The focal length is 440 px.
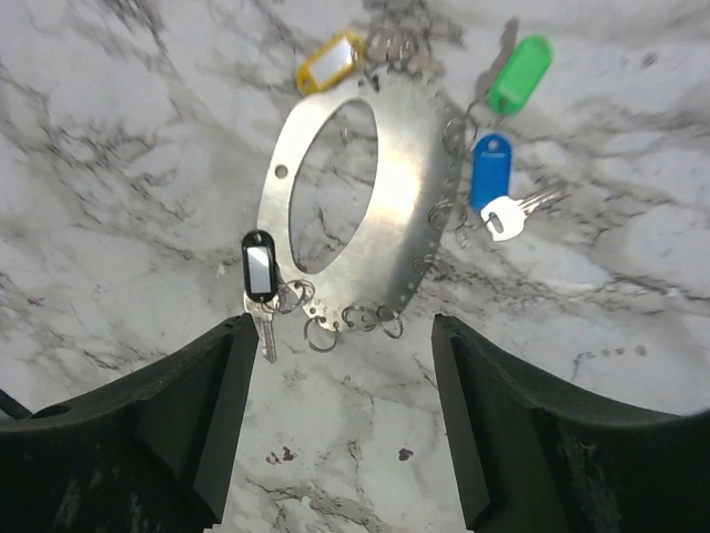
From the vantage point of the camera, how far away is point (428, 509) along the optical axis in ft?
0.91

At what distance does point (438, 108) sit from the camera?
26.7 centimetres

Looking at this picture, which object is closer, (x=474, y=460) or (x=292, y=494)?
(x=474, y=460)

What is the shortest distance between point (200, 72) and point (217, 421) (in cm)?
26.1

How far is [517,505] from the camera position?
0.235 ft

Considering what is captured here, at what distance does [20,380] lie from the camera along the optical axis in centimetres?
32.9

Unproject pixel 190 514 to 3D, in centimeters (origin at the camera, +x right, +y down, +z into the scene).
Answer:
(-3.7, 5.3, 9.4)

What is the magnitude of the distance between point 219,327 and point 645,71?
27.0 cm

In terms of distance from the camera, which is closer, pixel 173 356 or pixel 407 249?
pixel 173 356

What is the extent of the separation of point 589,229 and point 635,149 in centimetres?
5.2

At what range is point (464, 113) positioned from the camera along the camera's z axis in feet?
0.87

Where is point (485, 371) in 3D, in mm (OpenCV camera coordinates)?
(27, 22, 92)

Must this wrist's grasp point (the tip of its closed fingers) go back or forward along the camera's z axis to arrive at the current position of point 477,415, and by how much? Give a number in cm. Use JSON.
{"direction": "back", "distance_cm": 5.5}

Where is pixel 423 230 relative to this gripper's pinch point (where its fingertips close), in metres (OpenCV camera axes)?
(0.046, -0.044, 0.122)

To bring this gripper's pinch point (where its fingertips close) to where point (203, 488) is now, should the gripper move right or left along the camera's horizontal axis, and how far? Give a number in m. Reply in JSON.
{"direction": "left", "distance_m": 0.030}

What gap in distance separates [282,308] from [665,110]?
0.845ft

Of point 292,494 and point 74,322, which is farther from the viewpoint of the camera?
point 74,322

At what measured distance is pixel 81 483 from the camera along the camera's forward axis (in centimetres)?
5.9

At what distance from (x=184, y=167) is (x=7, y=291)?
0.573ft

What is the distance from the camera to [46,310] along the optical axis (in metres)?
0.32

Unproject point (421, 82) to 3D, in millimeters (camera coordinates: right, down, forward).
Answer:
(39, -116, 269)

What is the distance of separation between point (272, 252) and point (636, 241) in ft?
0.72

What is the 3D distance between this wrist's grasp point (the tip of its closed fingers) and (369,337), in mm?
133

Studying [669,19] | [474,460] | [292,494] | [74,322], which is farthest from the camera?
[74,322]

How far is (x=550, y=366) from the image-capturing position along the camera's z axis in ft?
0.86

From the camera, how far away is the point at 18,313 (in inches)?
12.86

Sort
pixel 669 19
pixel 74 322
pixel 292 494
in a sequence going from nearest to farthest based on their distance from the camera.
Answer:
1. pixel 669 19
2. pixel 292 494
3. pixel 74 322
